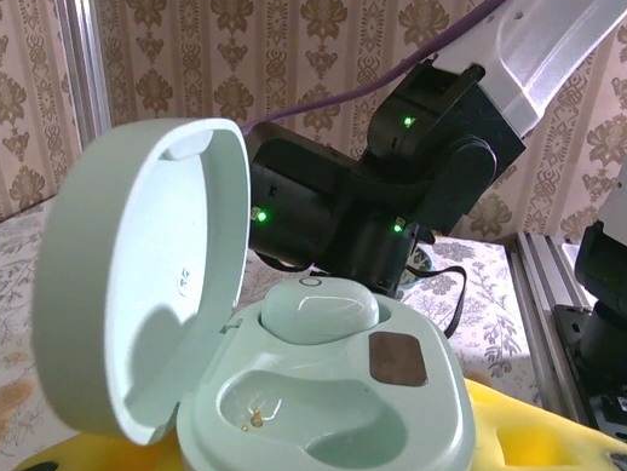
1. Tell me the distance from the viewpoint to the mint-green charging case @ <415, 426>. Spell it out.
Sixty-nine millimetres
2. Compute the depth of pixel <506, 1> in camera coordinates. Spell it out.
Two hundred sixty-two millimetres
3. Which is farther out, pixel <1, 279> or pixel <461, 111>?
Pixel <1, 279>
4. Estimate how far the mint-green charging case @ <415, 426> lies from pixel <285, 17> in the physical scene. Spell it out.
Seven hundred eight millimetres
5. Let me check the distance from pixel <138, 401> to pixel <506, 1>. Spell it out.
Two hundred eighty-one millimetres
6. Which of these is closer to the viewer: pixel <408, 331> or pixel <360, 53>?
Pixel <408, 331>
7. Which of pixel <138, 401> or pixel <285, 17> is the shorter distance from the camera?
Pixel <138, 401>
8. Distance between pixel <360, 53> and pixel <408, 331> please
Spell it out.
Six hundred fifty-three millimetres
